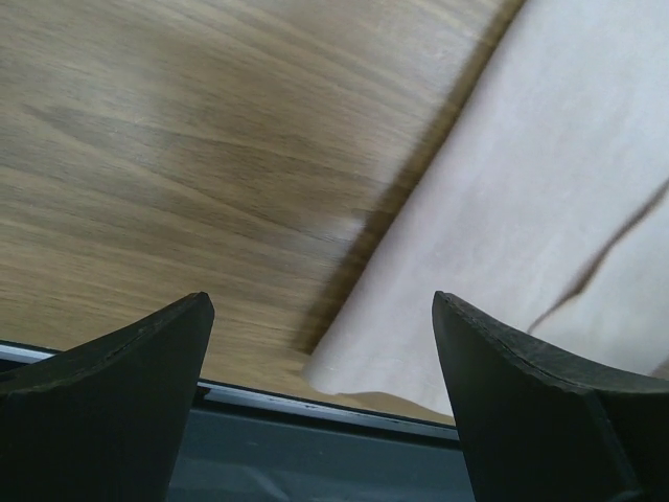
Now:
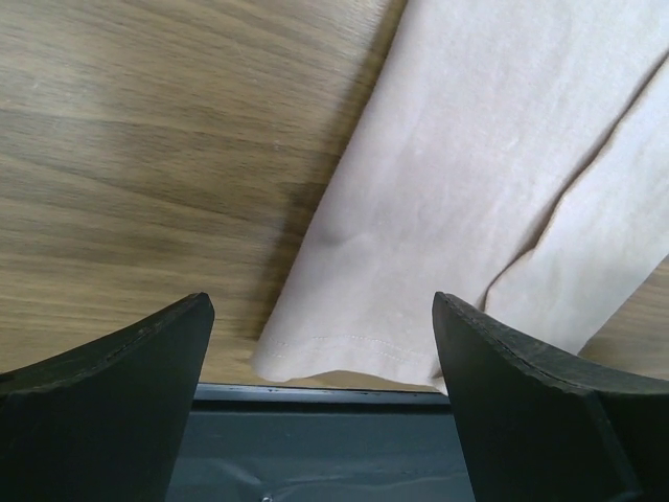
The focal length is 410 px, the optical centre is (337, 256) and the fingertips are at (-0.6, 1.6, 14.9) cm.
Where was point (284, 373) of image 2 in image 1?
[334, 387]
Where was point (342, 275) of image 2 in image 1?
[397, 300]
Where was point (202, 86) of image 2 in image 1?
[301, 119]
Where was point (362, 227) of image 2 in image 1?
[422, 257]
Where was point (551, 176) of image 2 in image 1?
[602, 227]
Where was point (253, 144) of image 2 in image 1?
[336, 172]
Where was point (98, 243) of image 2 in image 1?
[187, 246]
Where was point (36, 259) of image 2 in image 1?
[132, 254]
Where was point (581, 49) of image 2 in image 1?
[640, 114]
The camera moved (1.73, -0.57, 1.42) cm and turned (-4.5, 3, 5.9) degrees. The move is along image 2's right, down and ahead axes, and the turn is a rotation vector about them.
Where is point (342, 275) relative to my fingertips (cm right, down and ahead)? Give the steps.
Same point in image 1: (397, 300)
Lens distortion: small
Without the rotation = (397, 300) rotated by (4.5, -3, -5.9) degrees = (378, 262)
Shift in x = 378 - 342 = 36 px
Pixels from centre = 378 - 337 = 41 px
Depth = (focal length * move right - pixels from centre * move ahead) / shift = (410 * 1.73 - 41 * 1.42) / 36 = (709.3 - 58.22) / 36 = 651.08 / 36 = 18.1 cm
Right of the camera = (x - centre x) * depth / focal length = (342 - 337) * 18.1 / 410 = 0.2 cm
Down from the camera = (y - centre y) * depth / focal length = (275 - 256) * 18.1 / 410 = 0.8 cm
Offset = (right, down, depth) - fingertips = (0.2, 0.8, 18.1) - (-0.6, 1.6, 14.9) = (0.8, -0.8, 3.2) cm
Between the fingers? no
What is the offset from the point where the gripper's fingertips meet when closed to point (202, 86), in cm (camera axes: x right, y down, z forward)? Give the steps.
Same point in image 1: (301, 119)
Lens distortion: small
Without the rotation = (301, 119) rotated by (4.5, -3, -5.9) degrees = (262, 87)
Shift in x = 262 - 202 = 60 px
Pixels from centre = 262 - 337 = -75 px
Depth = (focal length * move right - pixels from centre * move ahead) / shift = (410 * 1.73 - (-75) * 1.42) / 60 = (709.3 - (-106.5)) / 60 = 815.8 / 60 = 13.6 cm
Right of the camera = (x - centre x) * depth / focal length = (202 - 337) * 13.6 / 410 = -4.5 cm
Down from the camera = (y - centre y) * depth / focal length = (86 - 256) * 13.6 / 410 = -5.6 cm
Offset = (right, down, depth) - fingertips = (-4.5, -5.6, 13.6) - (-0.6, 1.6, 14.9) = (-3.9, -7.2, -1.3) cm
Between the fingers? no
